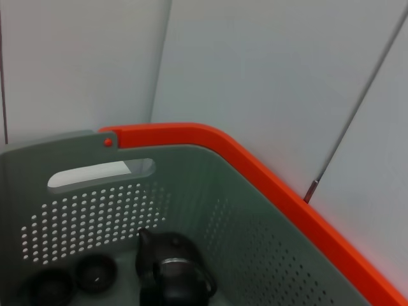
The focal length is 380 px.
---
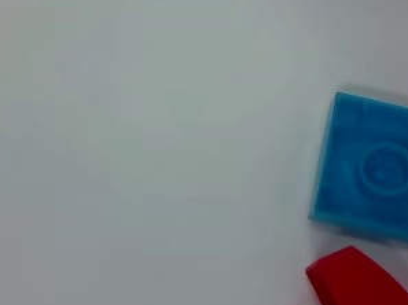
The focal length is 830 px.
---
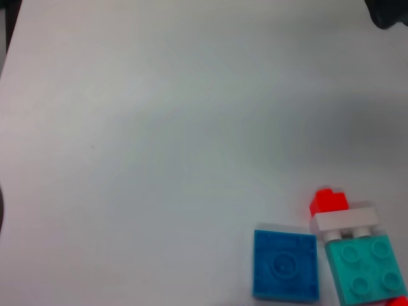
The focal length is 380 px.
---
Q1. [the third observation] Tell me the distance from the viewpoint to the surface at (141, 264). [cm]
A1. 20.5

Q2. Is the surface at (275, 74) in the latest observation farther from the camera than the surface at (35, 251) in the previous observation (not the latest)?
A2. yes

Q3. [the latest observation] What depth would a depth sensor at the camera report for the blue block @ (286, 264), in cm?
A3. 19.4

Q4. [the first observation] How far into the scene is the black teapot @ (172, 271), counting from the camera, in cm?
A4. 43.3

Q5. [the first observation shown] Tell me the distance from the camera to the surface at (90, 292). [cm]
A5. 43.6

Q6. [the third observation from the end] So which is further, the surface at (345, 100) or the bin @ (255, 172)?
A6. bin @ (255, 172)

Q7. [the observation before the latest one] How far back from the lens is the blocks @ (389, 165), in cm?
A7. 20.8

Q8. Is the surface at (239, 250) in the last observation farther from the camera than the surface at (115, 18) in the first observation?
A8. no

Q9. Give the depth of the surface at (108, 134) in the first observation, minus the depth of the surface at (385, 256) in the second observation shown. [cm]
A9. 16.0

